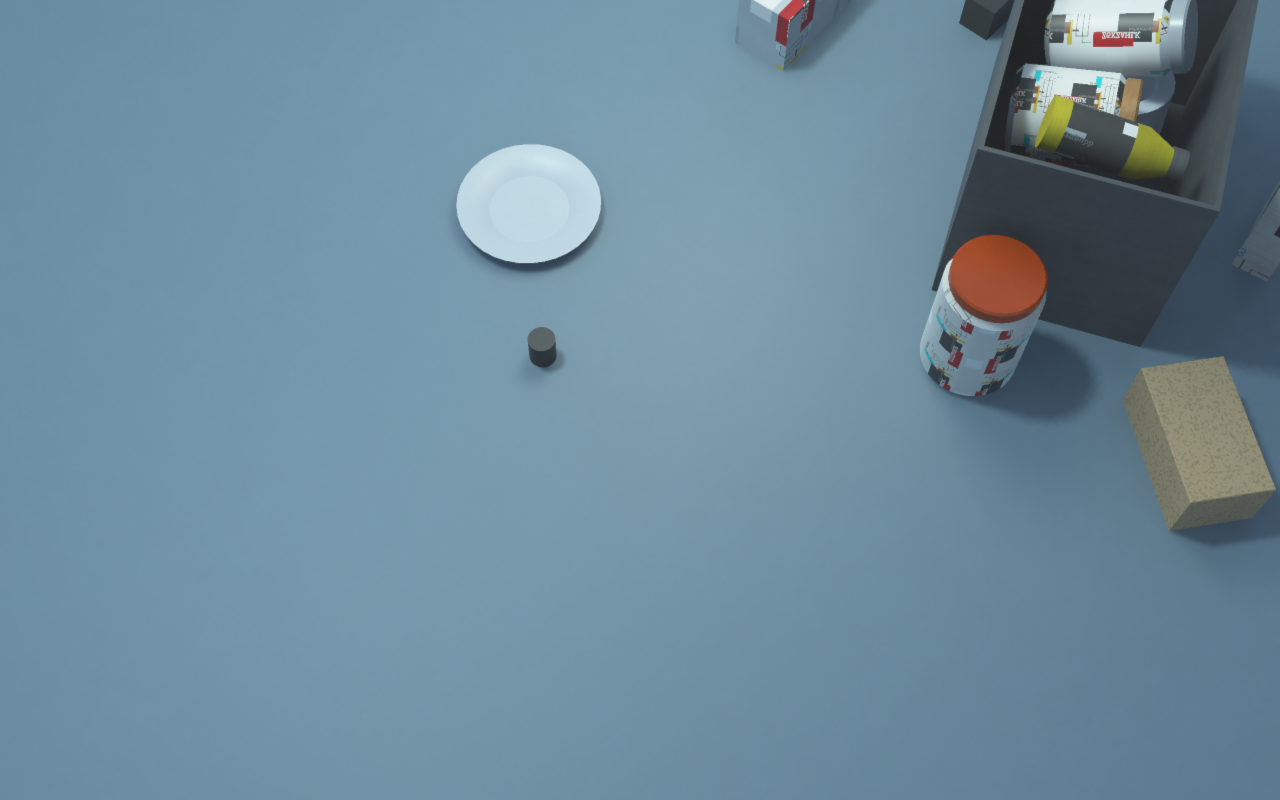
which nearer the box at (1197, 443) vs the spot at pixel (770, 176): the box at (1197, 443)
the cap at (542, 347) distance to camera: 4.6 feet
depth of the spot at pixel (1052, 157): 4.6 feet
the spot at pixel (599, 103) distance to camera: 5.2 feet
